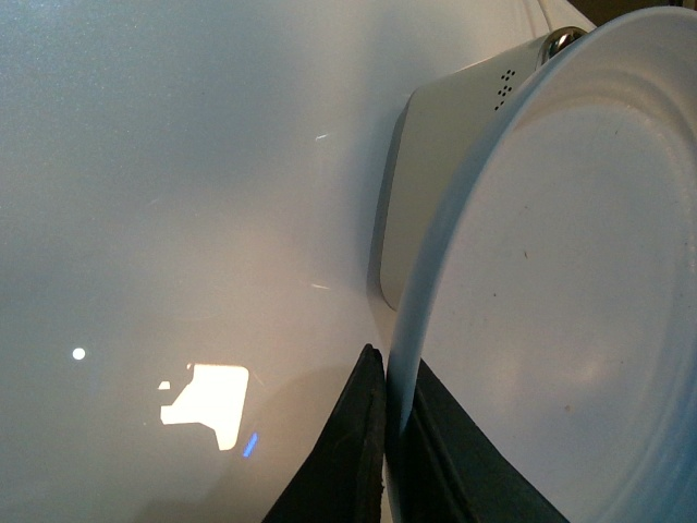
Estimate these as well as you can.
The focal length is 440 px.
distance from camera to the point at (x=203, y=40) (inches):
14
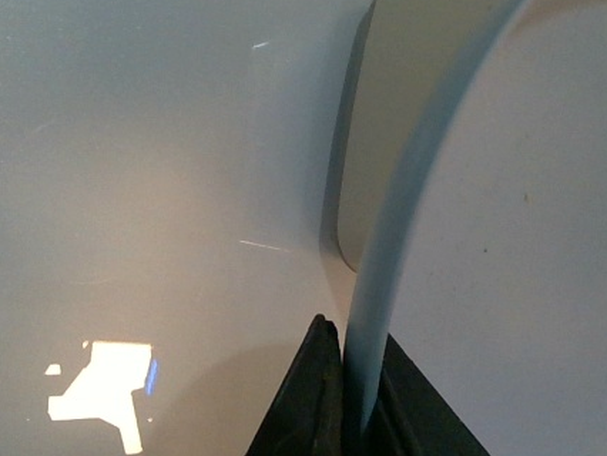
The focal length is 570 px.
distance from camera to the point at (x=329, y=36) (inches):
18
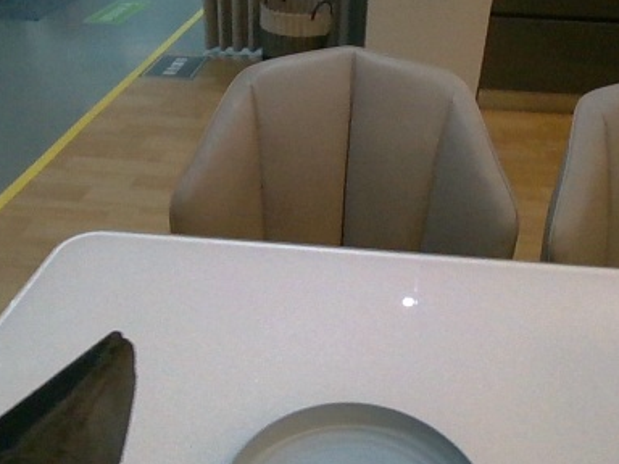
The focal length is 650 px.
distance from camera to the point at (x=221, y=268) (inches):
31
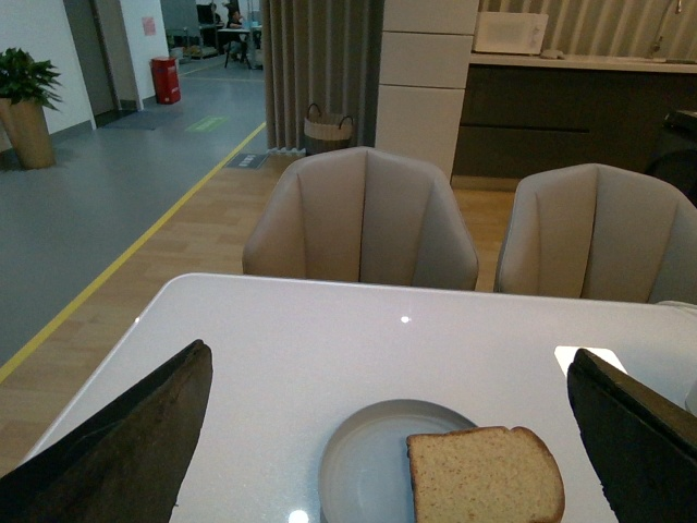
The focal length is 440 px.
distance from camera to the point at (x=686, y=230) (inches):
34
